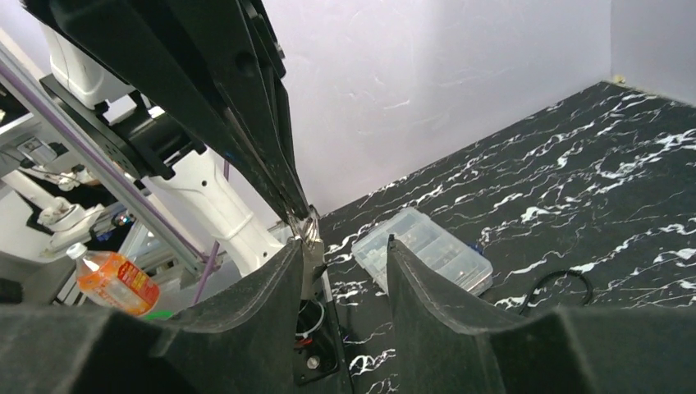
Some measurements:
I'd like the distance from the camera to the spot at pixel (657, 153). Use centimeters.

Roughly 56.2 cm.

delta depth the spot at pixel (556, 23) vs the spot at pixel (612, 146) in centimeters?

About 10.0 cm further away.

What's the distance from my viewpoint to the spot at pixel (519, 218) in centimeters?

It's 57.5 cm away.

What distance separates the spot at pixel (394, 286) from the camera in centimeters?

Roughly 13.1 cm.

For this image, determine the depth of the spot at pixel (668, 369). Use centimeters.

It's 3.0 cm away.

